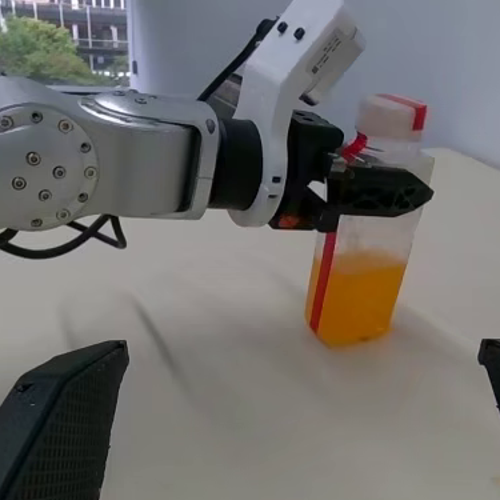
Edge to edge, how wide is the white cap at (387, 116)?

The white cap at (387, 116): about 2.2 cm.

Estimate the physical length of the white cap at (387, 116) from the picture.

That's around 3.6 cm.

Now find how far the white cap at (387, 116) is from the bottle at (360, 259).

approx 8.4 cm

